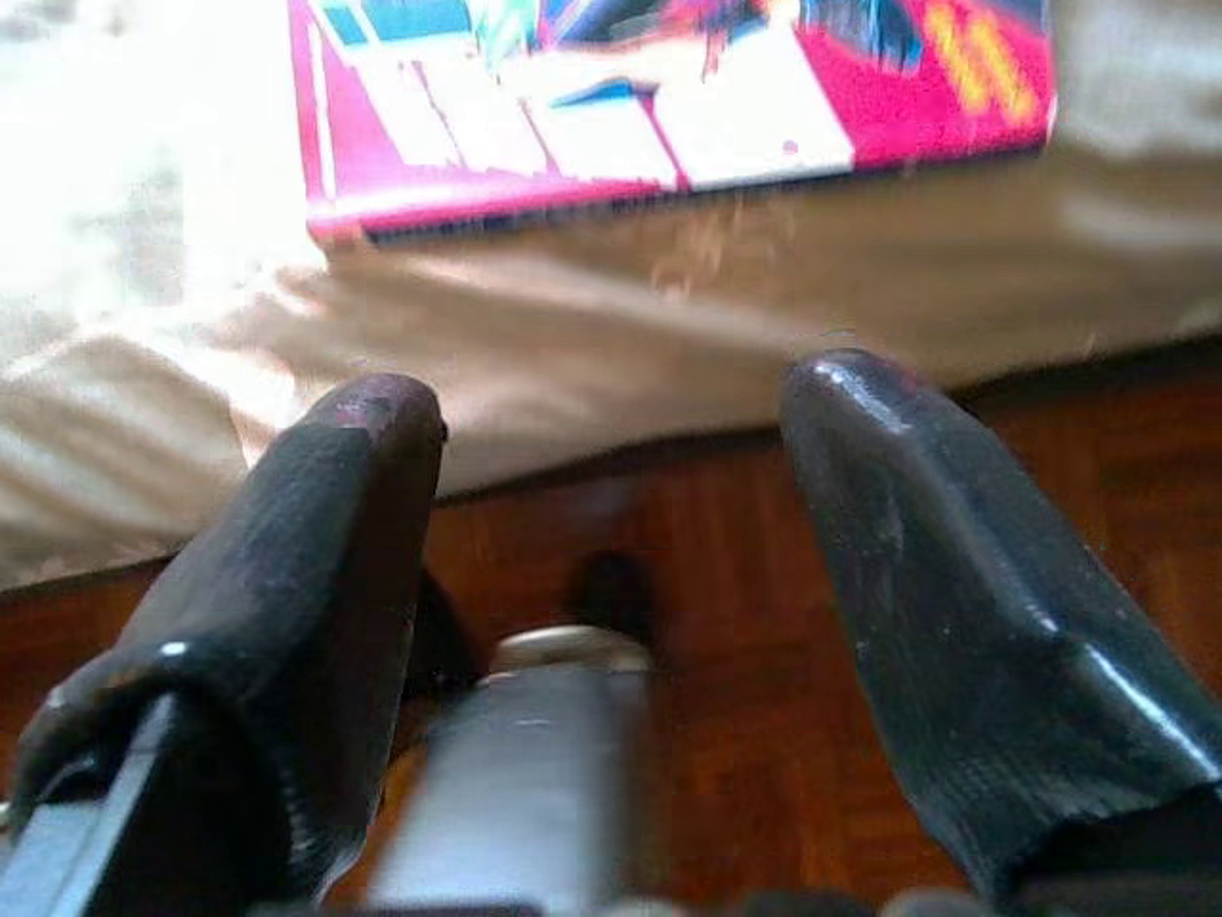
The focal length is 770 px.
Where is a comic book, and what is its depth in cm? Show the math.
Pixel: (451, 115)
Opposite edges: (300, 122), (1051, 122)
Span in the image = 1051 - 300 = 751 px
Physical span ≈ 23.3 cm
Depth = focal length · physical span / span in the image = 770 · 23.3 / 751 = 23.9 cm
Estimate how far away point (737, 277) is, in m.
0.25
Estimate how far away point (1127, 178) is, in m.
0.24
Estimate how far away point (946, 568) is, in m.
0.06
